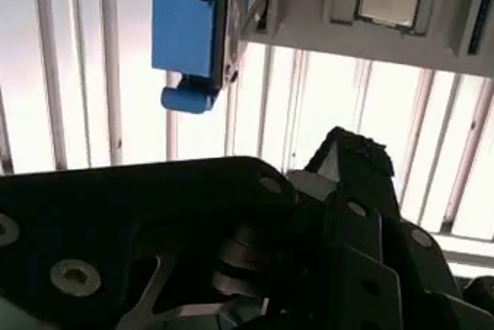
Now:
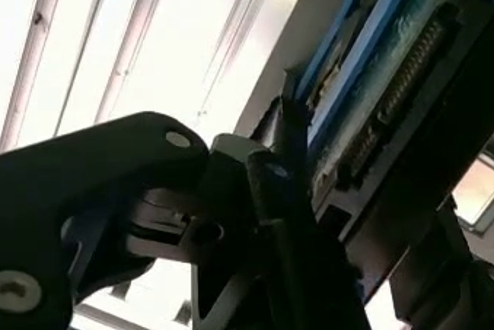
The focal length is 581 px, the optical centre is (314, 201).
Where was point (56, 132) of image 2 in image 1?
[84, 75]
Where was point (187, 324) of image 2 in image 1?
hidden
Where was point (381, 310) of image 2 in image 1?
hidden
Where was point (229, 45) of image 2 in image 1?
out of view
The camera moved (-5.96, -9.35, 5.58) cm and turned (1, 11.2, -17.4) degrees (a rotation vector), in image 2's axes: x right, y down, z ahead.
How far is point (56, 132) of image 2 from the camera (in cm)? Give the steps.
Match in image 1: (84, 75)
Lens distortion: small
With the camera's turn undone = (84, 75) rotated by (-1, -11.2, 17.4) degrees = (-3, -13)
Shift in y = -13 - 132 = -145 px
Pixels from centre = -13 - 201 = -214 px
Depth = (focal length * move down - pixels from centre * move ahead) / shift = (581 * (-9.35) - (-214) * 5.58) / (-145) = (-5432.35 - (-1194.12)) / (-145) = -4238.23 / (-145) = 29.2 cm
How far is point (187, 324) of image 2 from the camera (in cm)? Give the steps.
Match in image 1: hidden, so can't triangulate
Depth ~ 34.8 cm
